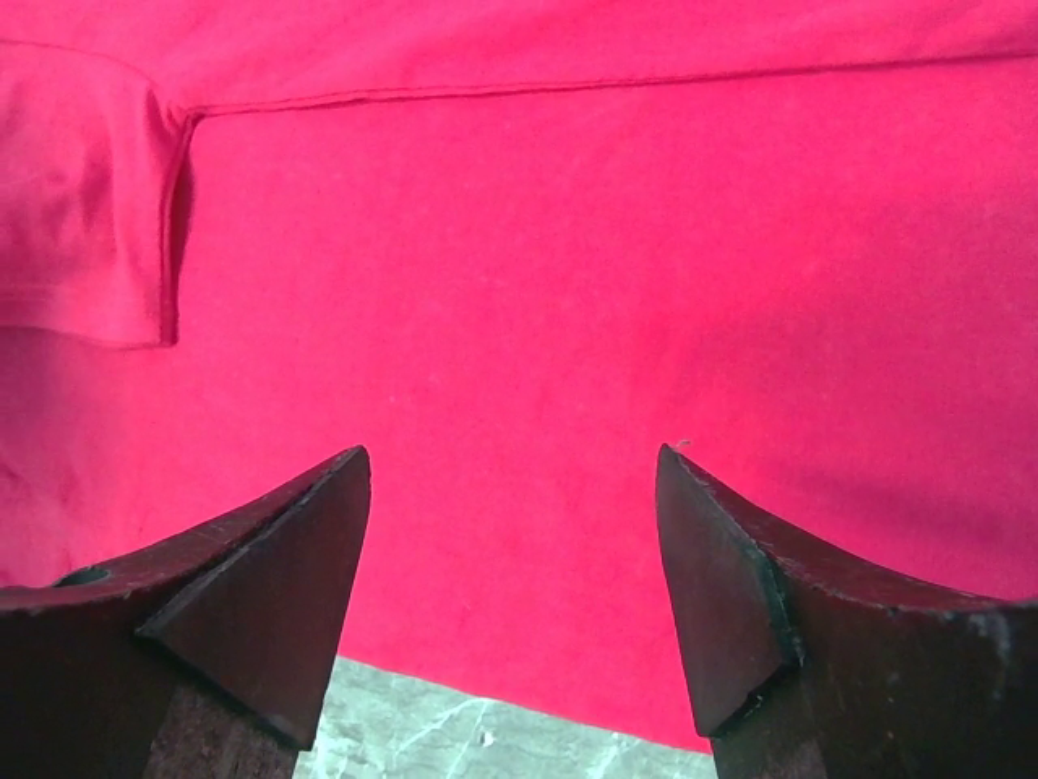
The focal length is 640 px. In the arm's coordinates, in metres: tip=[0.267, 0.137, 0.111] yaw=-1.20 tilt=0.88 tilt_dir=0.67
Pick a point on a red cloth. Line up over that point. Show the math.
Red cloth: pixel (754, 258)
Spot straight below the gripper: (609, 423)
Offset right in the image ≈ 0.052 m
Offset up in the image ≈ 0.060 m
Image right, in the arm's axes = (cos(yaw), sin(yaw)) = (cos(-1.20), sin(-1.20)) = (0.362, -0.932)
Image up, in the arm's axes = (-sin(yaw), cos(yaw)) = (0.932, 0.362)
Move = offset right × image right + offset up × image up = 0.052 × (0.362, -0.932) + 0.060 × (0.932, 0.362) = (0.075, -0.027) m
Goal = tip + move = (0.267, 0.137) + (0.075, -0.027) = (0.342, 0.110) m
Distance to move = √(0.075² + (-0.027)²) = 0.080 m
Already lined up (within 0.02 m)? 0.080 ≥ 0.02, so no
